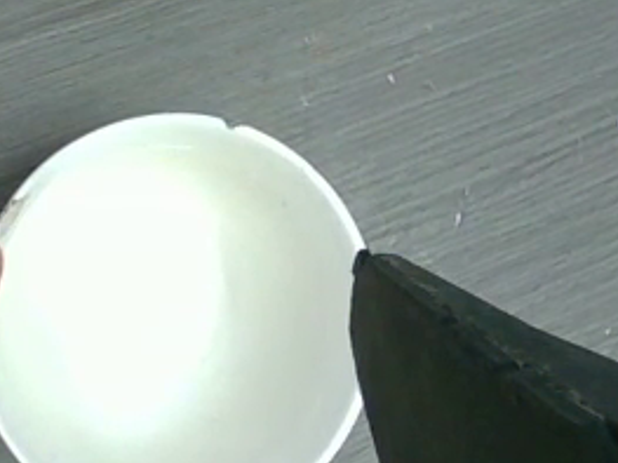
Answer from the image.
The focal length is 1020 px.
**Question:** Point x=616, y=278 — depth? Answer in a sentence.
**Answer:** Relative to the camera, point x=616, y=278 sits at a depth of 41.5 cm.

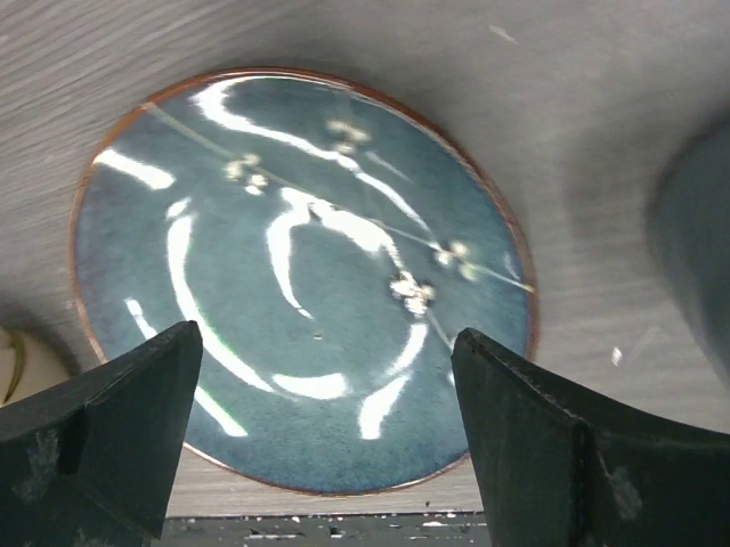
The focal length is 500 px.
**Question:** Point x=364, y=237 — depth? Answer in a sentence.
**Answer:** Relative to the camera, point x=364, y=237 sits at a depth of 21.4 cm.

